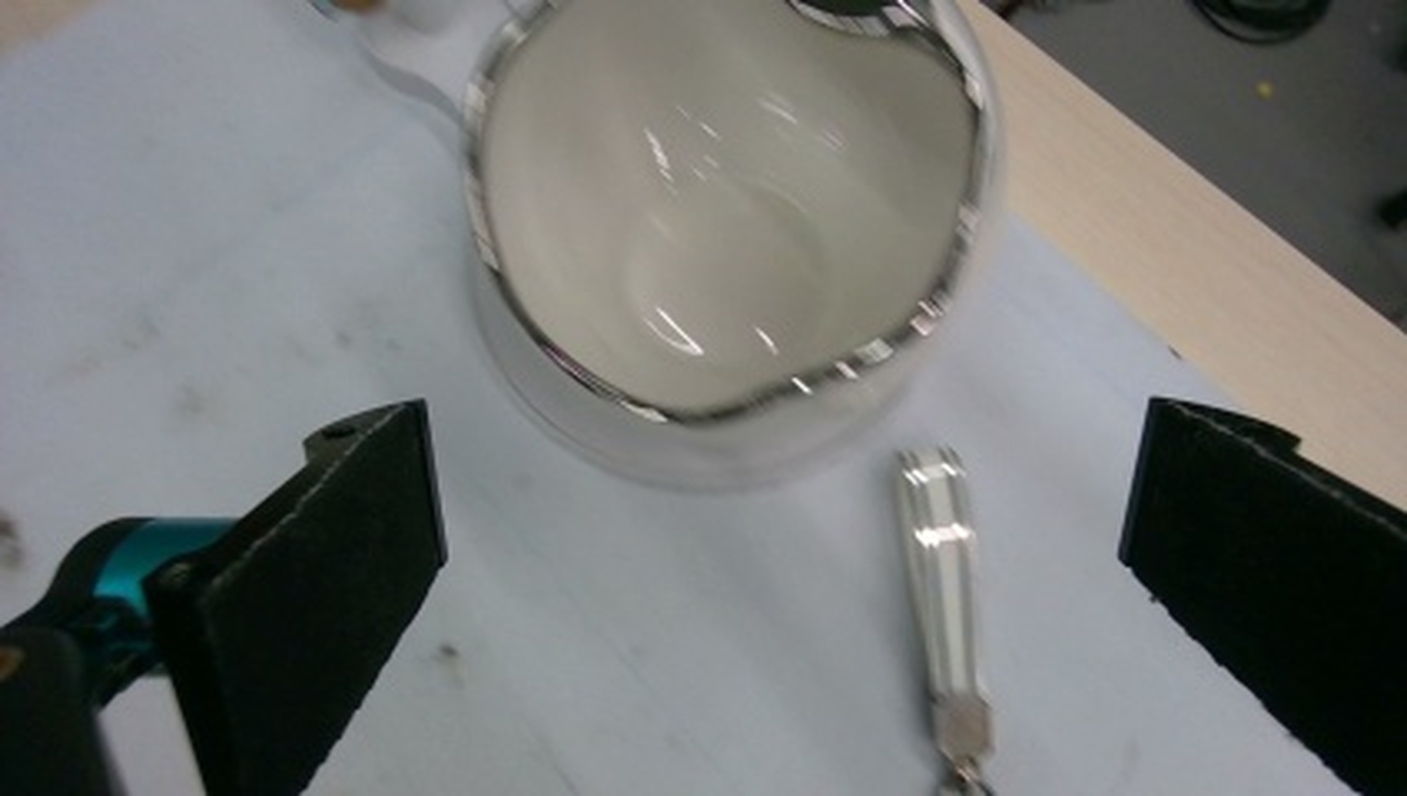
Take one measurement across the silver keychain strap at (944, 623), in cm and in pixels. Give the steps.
True size ≈ 1.9 cm
Edge pixels: (916, 627), (976, 619)
Size in pixels = √((976 − 916)² + (627 − 619)²) = 61 px
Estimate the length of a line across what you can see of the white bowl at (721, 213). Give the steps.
True size ≈ 11.9 cm
Edge pixels: (479, 242), (973, 242)
Size in pixels = 973 − 479 = 494 px
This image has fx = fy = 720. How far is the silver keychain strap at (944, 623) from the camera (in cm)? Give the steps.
Depth = focal length × true size ÷ size in pixels = 720 × 1.9 ÷ 61 = 22.4 cm
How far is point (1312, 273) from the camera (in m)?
0.28
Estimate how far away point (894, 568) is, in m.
0.23
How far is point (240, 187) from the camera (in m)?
0.27
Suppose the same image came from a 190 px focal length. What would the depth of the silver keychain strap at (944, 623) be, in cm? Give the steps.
Depth = focal length × true size ÷ size in pixels = 190 × 1.9 ÷ 61 = 5.9 cm
